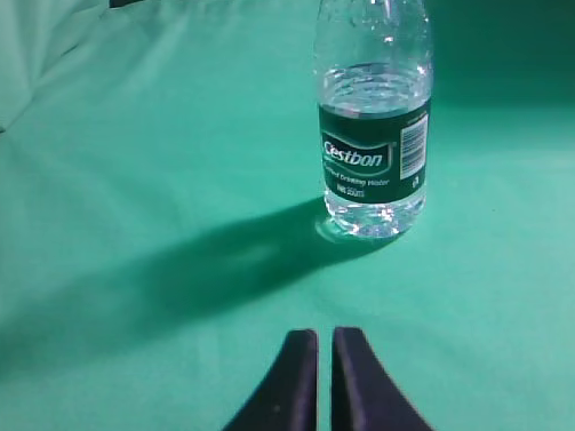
### Q: how far are the fingertips from the green cloth near x=122, y=198, in mm? No need to be exact.
Around 303mm.

